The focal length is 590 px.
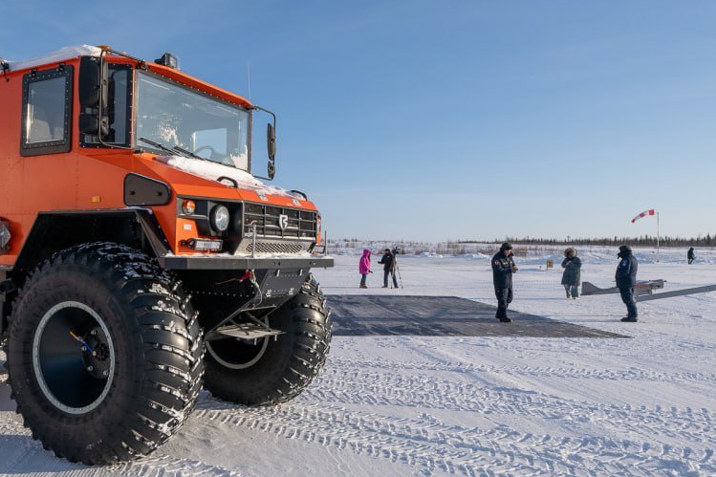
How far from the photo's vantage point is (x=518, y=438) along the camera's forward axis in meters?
4.59

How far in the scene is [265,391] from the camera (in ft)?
17.1

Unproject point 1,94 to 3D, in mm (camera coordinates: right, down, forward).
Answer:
(-2870, -1158, 4493)

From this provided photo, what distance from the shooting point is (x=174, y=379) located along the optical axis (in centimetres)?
353

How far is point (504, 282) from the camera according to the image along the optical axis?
478 inches

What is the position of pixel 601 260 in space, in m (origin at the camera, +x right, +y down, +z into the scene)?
(17.46, 1.51, 44.99)

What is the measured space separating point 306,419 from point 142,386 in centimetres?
173

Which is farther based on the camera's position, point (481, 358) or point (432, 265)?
point (432, 265)

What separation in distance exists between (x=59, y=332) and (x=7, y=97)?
196cm

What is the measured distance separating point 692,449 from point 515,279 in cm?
2313

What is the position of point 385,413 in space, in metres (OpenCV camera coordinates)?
(0.22, 1.46, 5.13)

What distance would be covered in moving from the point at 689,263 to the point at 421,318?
34419 mm

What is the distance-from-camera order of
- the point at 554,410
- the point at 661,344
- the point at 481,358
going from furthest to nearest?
the point at 661,344 > the point at 481,358 > the point at 554,410

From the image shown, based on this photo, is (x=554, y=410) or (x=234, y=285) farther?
(x=554, y=410)

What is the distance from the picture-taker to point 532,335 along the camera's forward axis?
10461 mm

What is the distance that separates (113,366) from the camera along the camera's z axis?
3.63m

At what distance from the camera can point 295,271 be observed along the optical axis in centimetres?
472

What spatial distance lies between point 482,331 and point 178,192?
7.95m

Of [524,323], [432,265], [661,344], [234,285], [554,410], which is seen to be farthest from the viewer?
[432,265]

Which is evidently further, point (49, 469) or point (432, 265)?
point (432, 265)

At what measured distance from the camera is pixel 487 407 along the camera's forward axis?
215 inches

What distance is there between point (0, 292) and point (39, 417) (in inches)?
45.1

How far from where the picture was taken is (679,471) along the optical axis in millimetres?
4042
